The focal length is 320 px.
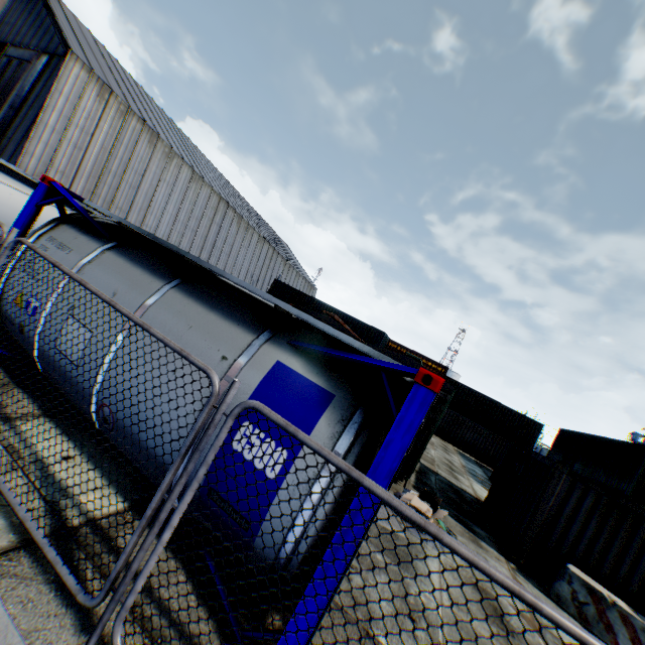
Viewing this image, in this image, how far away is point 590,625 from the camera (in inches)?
289

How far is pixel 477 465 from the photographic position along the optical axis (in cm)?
2683

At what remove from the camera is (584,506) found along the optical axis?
28.4ft

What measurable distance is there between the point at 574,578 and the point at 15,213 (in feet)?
61.0

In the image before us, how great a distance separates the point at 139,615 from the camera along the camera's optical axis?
2.77m

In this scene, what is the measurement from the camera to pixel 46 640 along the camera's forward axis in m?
2.30

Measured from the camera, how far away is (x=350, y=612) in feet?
13.3

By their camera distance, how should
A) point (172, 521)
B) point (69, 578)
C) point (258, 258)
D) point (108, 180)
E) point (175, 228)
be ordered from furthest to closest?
point (258, 258), point (175, 228), point (108, 180), point (69, 578), point (172, 521)

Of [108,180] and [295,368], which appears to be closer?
[295,368]

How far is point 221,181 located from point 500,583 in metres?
46.7

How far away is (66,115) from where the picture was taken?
21141 mm

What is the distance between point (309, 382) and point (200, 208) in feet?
113

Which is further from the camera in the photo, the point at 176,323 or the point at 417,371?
the point at 176,323

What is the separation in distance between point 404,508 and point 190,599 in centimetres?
266

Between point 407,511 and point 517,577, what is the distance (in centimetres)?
909

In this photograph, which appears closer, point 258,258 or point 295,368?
point 295,368

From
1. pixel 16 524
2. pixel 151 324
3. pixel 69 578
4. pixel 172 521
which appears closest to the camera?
pixel 172 521

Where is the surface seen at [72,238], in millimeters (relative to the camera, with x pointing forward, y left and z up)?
(5062, 3931, 1321)

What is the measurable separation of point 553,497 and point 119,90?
1407 inches

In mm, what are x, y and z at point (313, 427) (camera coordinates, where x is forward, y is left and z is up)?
(3076, 82, -1005)

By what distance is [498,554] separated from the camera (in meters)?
8.88

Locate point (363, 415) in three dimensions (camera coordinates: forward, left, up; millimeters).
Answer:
(3078, -390, -890)

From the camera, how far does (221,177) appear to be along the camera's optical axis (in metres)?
43.9
